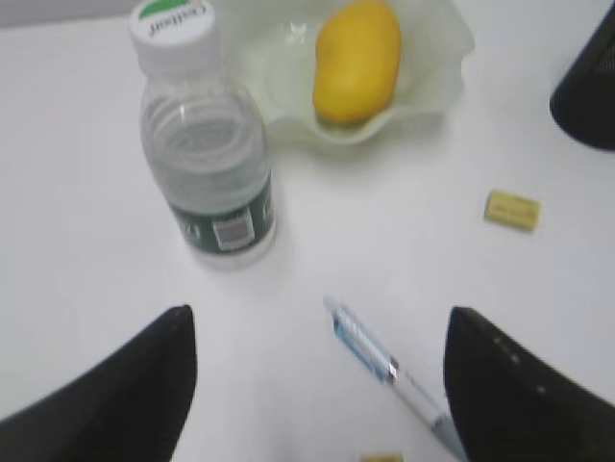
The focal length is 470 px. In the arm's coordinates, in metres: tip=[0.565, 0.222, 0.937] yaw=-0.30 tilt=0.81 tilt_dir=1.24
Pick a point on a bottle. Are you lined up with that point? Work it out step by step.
Bottle: at (202, 124)
Going straight down, the gripper lands at: (303, 394)
Error right in the picture ≈ -0.049 m
Error up in the picture ≈ 0.100 m
Picture right, in the arm's axes = (cos(yaw), sin(yaw)) = (cos(-0.30), sin(-0.30)) = (0.955, -0.296)
Picture up, in the arm's axes = (-sin(yaw), cos(yaw)) = (0.296, 0.955)
Move = error right × picture right + error up × picture up = -0.049 × (0.955, -0.296) + 0.100 × (0.296, 0.955) = (-0.017, 0.110) m
Goal = tip + move = (0.565, 0.222) + (-0.017, 0.110) = (0.548, 0.332) m
Distance to move = √((-0.017)² + 0.110²) = 0.111 m
Lined up (within 0.02 m)? 0.111 ≥ 0.02, so no
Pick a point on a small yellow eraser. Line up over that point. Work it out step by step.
Small yellow eraser: at (520, 212)
Going straight down, the gripper lands at: (303, 394)
Error right in the picture ≈ 0.143 m
Error up in the picture ≈ 0.115 m
Picture right, in the arm's axes = (cos(yaw), sin(yaw)) = (cos(-0.30), sin(-0.30)) = (0.955, -0.296)
Picture up, in the arm's axes = (-sin(yaw), cos(yaw)) = (0.296, 0.955)
Move = error right × picture right + error up × picture up = 0.143 × (0.955, -0.296) + 0.115 × (0.296, 0.955) = (0.171, 0.067) m
Goal = tip + move = (0.565, 0.222) + (0.171, 0.067) = (0.736, 0.289) m
Distance to move = √(0.171² + 0.067²) = 0.184 m
Lined up already (within 0.02 m)? 0.184 ≥ 0.02, so no
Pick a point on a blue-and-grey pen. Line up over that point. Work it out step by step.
Blue-and-grey pen: at (349, 327)
Going straight down, the gripper lands at: (303, 394)
Error right in the picture ≈ 0.026 m
Error up in the picture ≈ 0.036 m
Picture right, in the arm's axes = (cos(yaw), sin(yaw)) = (cos(-0.30), sin(-0.30)) = (0.955, -0.296)
Picture up, in the arm's axes = (-sin(yaw), cos(yaw)) = (0.296, 0.955)
Move = error right × picture right + error up × picture up = 0.026 × (0.955, -0.296) + 0.036 × (0.296, 0.955) = (0.035, 0.027) m
Goal = tip + move = (0.565, 0.222) + (0.035, 0.027) = (0.600, 0.249) m
Distance to move = √(0.035² + 0.027²) = 0.044 m
Lined up already (within 0.02 m)? 0.044 ≥ 0.02, so no
